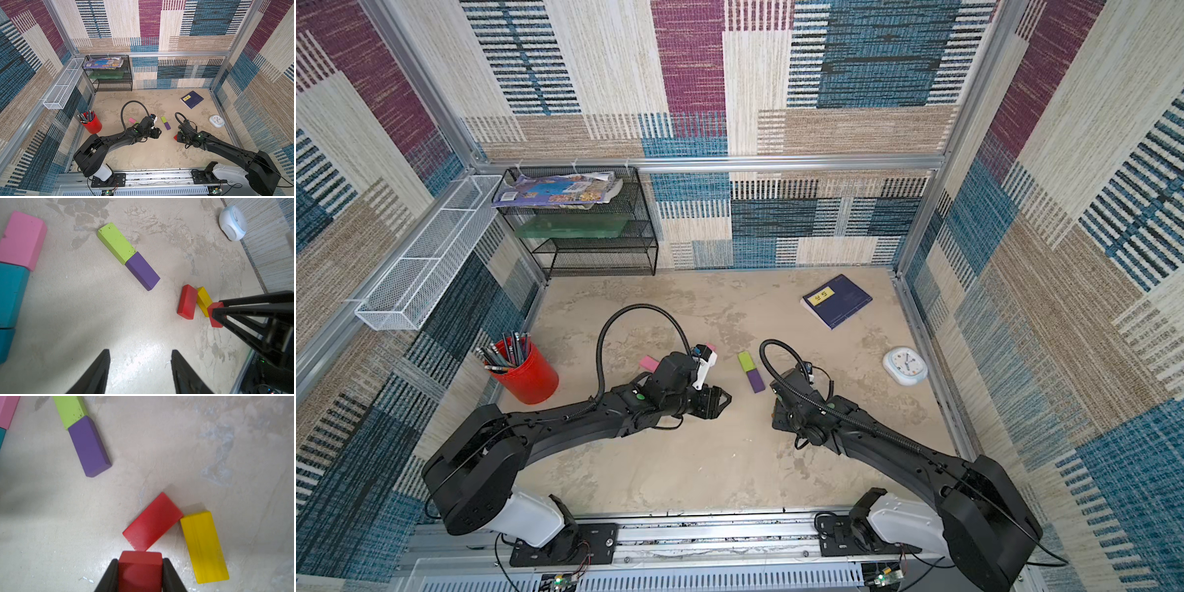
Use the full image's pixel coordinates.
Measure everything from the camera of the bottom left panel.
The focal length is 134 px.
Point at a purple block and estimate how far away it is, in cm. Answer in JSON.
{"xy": [88, 446], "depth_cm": 15.5}
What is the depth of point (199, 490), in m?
0.14
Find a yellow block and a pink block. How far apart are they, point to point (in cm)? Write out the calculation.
Yellow block: pixel (205, 547), depth ≈ 12.7 cm
Pink block: pixel (2, 402), depth ≈ 18.7 cm
Gap across the image ≈ 30.3 cm
Depth gap = 18.7 - 12.7 = 6.0 cm
Total distance = √(gap across the image² + depth gap²) = √(30.3² + 6.0²) = 30.9 cm
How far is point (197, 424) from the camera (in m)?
0.14
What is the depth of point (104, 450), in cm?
16.3
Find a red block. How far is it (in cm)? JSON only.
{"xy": [139, 578], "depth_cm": 8.5}
